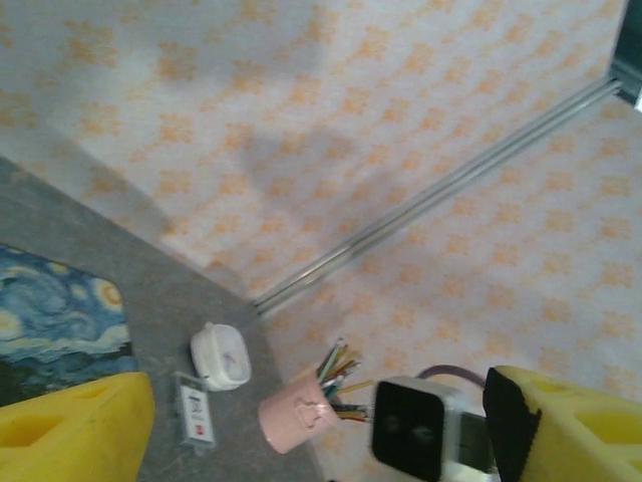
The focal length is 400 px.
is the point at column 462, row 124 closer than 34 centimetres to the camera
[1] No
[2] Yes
[1] No
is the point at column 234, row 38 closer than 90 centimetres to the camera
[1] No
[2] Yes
[2] Yes
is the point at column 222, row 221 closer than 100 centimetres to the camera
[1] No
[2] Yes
[2] Yes
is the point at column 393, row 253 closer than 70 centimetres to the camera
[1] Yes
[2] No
[2] No
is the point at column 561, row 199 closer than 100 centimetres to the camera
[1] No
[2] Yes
[2] Yes
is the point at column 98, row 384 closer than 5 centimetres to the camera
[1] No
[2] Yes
[1] No
